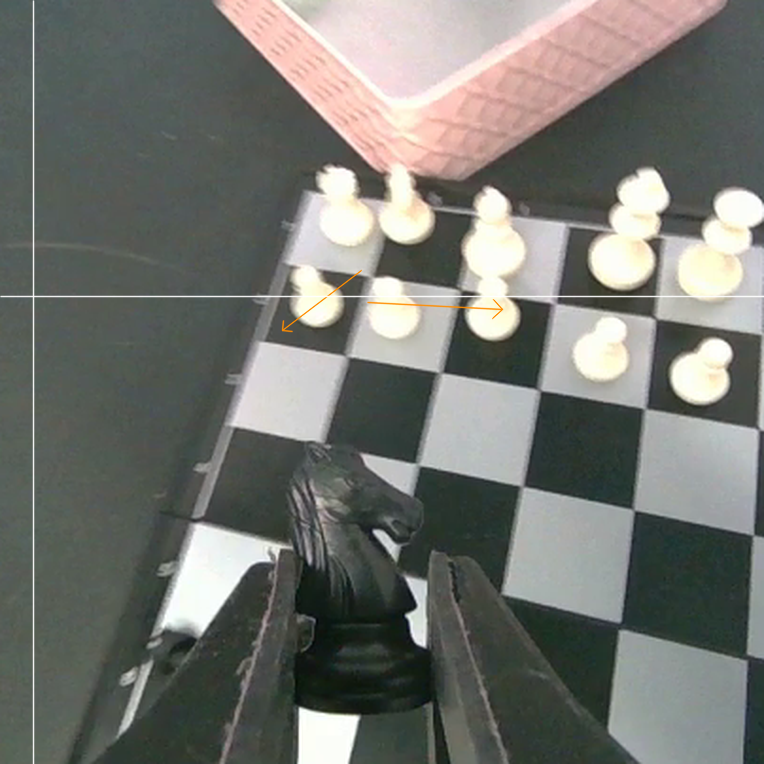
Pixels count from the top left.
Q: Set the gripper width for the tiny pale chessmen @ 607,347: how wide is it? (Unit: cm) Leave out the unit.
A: 1.6
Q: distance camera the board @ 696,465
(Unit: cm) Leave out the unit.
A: 21.2
